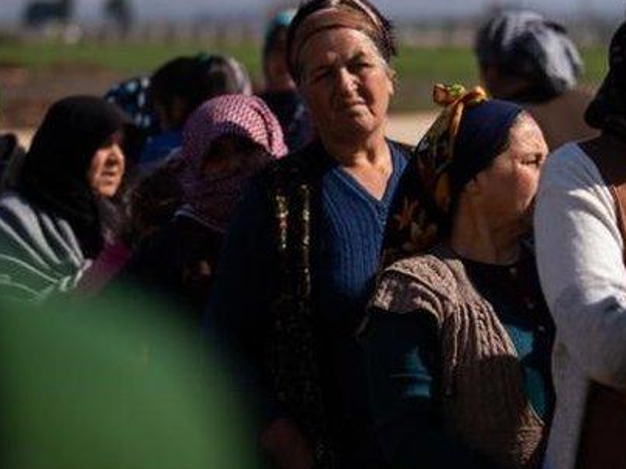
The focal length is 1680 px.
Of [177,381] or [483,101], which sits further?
[483,101]

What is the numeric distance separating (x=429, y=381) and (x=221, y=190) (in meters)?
1.33

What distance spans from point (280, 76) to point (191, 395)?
20.2 feet

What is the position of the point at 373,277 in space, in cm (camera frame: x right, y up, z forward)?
(14, -10, 403)

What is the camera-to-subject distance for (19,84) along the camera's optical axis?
44926 millimetres

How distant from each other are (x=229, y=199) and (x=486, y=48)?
77.3 inches

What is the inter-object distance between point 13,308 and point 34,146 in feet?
15.2

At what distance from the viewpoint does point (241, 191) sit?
4.45m

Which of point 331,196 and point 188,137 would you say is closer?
point 331,196

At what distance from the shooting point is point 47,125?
5.55m

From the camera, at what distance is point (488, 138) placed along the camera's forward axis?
356 cm

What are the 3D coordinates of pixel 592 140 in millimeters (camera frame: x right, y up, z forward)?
(542, 182, 3241)

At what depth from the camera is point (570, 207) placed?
3044 millimetres

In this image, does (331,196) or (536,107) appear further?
(536,107)

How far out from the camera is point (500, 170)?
354 cm

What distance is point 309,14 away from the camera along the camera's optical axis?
175 inches

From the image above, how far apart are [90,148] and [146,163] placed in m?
0.37

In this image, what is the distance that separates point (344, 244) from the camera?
402 cm

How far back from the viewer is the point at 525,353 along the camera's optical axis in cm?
350

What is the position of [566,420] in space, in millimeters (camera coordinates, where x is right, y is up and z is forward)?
(456, -335, 3029)

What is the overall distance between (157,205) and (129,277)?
0.55 meters

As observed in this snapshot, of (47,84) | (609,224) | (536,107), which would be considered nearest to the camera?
(609,224)

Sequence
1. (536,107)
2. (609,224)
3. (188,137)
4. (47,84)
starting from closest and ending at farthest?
(609,224)
(188,137)
(536,107)
(47,84)
